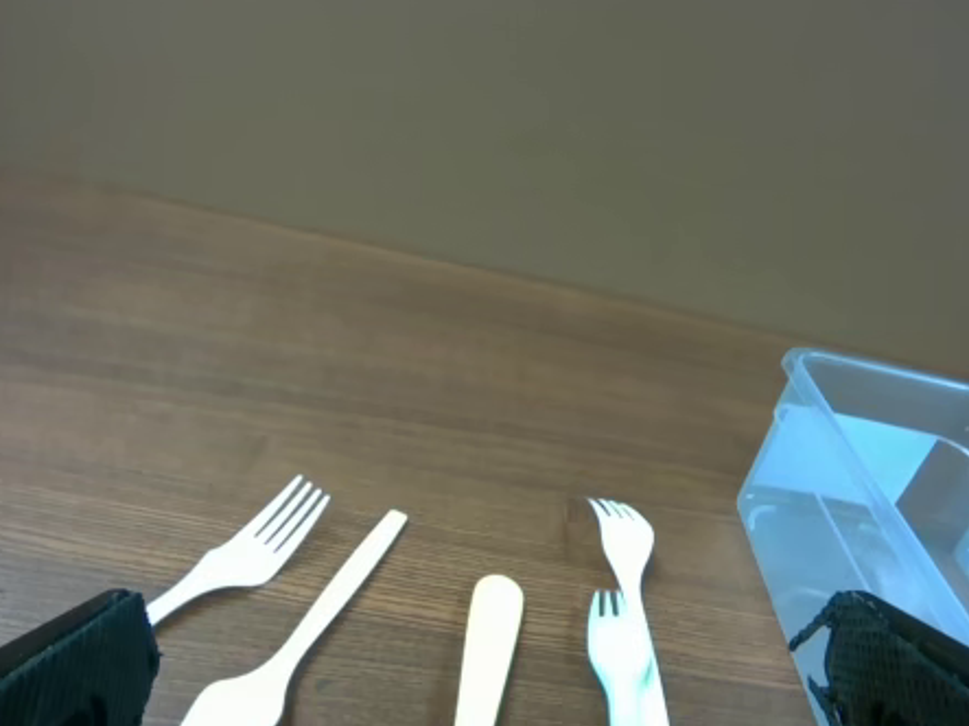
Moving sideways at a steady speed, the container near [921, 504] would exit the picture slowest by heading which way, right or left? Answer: Left
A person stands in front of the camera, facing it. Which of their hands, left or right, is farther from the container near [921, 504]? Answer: Right
